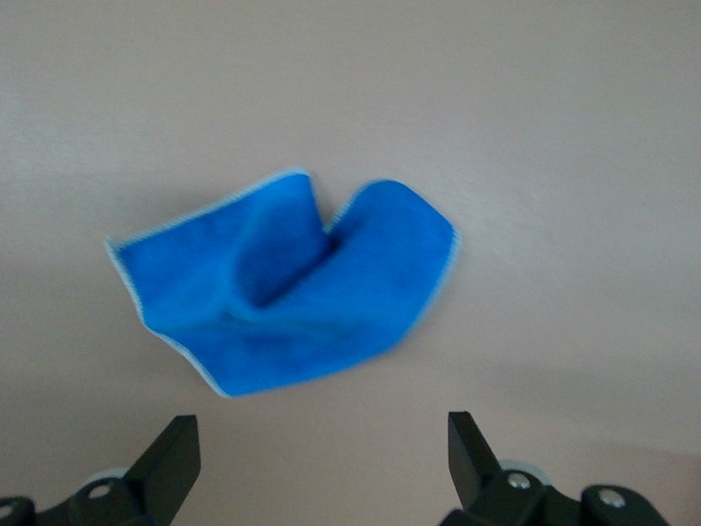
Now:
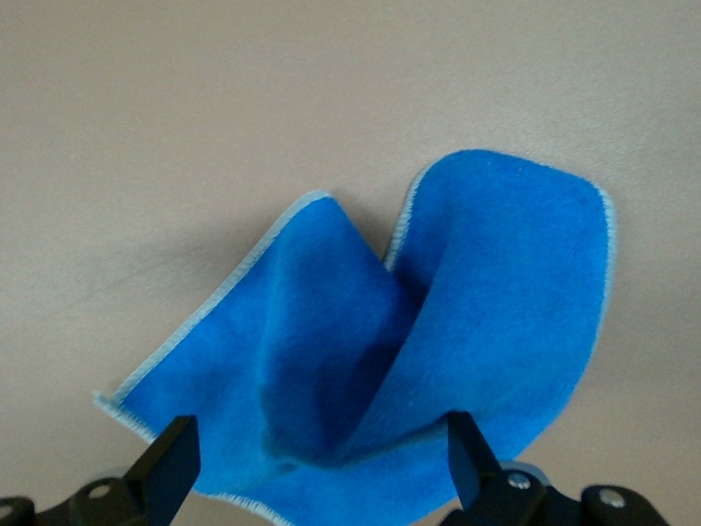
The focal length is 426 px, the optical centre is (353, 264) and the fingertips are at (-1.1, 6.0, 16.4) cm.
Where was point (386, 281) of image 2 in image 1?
[321, 236]
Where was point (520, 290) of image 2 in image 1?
[390, 268]
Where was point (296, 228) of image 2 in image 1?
[280, 185]
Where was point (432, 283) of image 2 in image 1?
[344, 243]
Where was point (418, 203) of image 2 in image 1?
[357, 200]
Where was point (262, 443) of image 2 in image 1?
[216, 297]
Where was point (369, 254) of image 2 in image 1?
[317, 218]
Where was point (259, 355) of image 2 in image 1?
[232, 248]
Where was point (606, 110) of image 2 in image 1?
[480, 192]
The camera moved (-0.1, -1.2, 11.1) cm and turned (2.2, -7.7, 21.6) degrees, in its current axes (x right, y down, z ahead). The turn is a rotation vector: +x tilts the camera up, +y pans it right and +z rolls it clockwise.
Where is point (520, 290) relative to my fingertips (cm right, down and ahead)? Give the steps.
Match in image 1: (390, 268)
Lens distortion: small
Without the rotation = (390, 268) rotated by (-2.2, 7.7, -21.6) degrees = (449, 259)
Parallax in x = 449 - 520 = -71 px
Pixels from centre = 449 - 353 = 96 px
Depth = (focal length · move right - pixels from centre · move ahead) / parallax = (426 · (-0.1) - 96 · 11.1) / (-71) = (-42.6 - 1065.6) / (-71) = -1108.2 / (-71) = 15.6 cm
Right of the camera = (x - centre x) · depth / focal length = (520 - 353) · 15.6 / 426 = 6.1 cm
Down from the camera = (y - centre y) · depth / focal length = (290 - 264) · 15.6 / 426 = 1.0 cm
Offset = (right, down, depth) - fingertips = (6.1, 1.0, 15.6) - (-1.1, 6.0, 16.4) = (7.2, -5.0, -0.8) cm
Is that point where the fingertips would close? no
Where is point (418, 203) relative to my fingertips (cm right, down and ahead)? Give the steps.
Match in image 1: (357, 200)
Lens distortion: small
Without the rotation = (357, 200) rotated by (-2.2, 7.7, -21.6) degrees = (392, 208)
Parallax in x = 392 - 418 = -26 px
Pixels from centre = 392 - 353 = 39 px
Depth = (focal length · move right - pixels from centre · move ahead) / parallax = (426 · (-0.1) - 39 · 11.1) / (-26) = (-42.6 - 432.9) / (-26) = -475.5 / (-26) = 18.3 cm
Right of the camera = (x - centre x) · depth / focal length = (418 - 353) · 18.3 / 426 = 2.8 cm
Down from the camera = (y - centre y) · depth / focal length = (203 - 264) · 18.3 / 426 = -2.6 cm
Offset = (right, down, depth) - fingertips = (2.8, -2.6, 18.3) - (-1.1, 6.0, 16.4) = (3.9, -8.6, 1.9) cm
Is that point where the fingertips would close? no
